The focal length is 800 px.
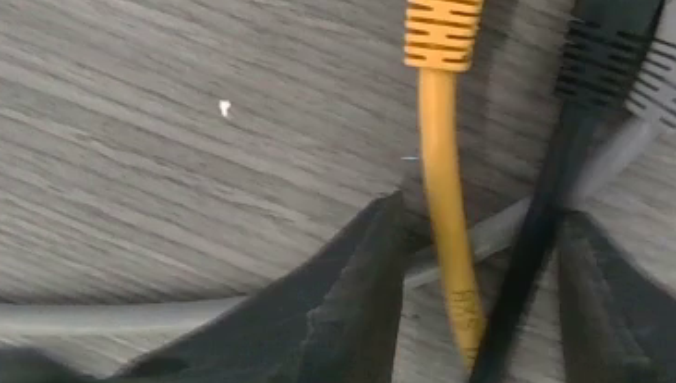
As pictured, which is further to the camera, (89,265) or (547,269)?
(89,265)

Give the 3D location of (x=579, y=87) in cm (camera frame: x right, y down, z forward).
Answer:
(4.2, -1.8, 13.3)

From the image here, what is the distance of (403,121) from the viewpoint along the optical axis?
0.492ft

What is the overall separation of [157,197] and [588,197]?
0.083m

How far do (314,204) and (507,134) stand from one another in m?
0.040

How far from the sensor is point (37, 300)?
0.583 feet

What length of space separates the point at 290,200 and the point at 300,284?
0.173 ft

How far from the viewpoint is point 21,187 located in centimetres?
17.2

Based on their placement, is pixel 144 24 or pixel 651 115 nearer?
pixel 651 115

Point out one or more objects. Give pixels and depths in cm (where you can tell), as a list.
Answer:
- black cable (538, 189)
- black plug (612, 13): 12.6 cm
- yellow cable (451, 171)

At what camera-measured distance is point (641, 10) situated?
12.3 cm

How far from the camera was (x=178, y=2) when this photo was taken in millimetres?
155

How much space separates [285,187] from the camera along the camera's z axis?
0.521 feet

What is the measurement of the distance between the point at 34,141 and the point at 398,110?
7.2 cm

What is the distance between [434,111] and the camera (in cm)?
13.9

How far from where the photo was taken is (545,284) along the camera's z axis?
0.151 metres

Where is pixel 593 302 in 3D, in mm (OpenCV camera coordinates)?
(33, 14, 100)
